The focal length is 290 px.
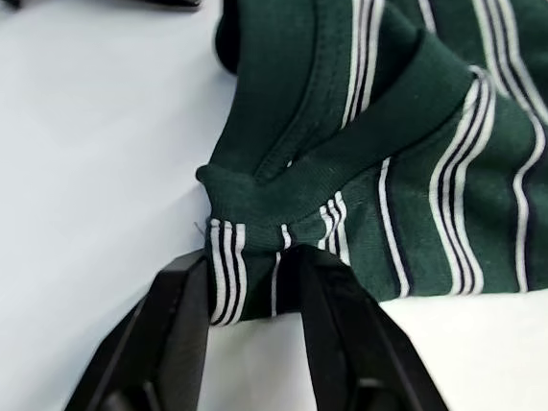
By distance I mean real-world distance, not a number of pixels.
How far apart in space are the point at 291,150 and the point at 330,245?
0.122 ft

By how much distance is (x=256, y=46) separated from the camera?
95 millimetres

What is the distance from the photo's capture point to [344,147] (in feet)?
0.35

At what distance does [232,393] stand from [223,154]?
8.0 centimetres

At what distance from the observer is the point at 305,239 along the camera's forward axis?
4.03 inches

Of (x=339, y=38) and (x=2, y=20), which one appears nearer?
(x=339, y=38)

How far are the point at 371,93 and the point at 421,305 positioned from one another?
3.18 inches

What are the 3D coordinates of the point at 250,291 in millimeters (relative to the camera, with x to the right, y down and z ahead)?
(-8, 28, 94)

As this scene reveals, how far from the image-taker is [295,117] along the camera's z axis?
10.1 cm

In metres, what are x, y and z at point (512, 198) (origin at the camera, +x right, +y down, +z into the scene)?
(0.091, -0.003, 0.114)

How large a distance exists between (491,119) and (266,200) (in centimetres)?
8.7

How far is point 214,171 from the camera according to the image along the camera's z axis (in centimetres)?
11.0

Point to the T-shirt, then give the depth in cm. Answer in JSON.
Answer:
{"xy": [249, 266], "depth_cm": 9.3}

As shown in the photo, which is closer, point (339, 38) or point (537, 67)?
point (339, 38)

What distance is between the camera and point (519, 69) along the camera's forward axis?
0.450ft

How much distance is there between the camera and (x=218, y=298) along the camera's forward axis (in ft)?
0.29

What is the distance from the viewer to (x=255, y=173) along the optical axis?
104mm
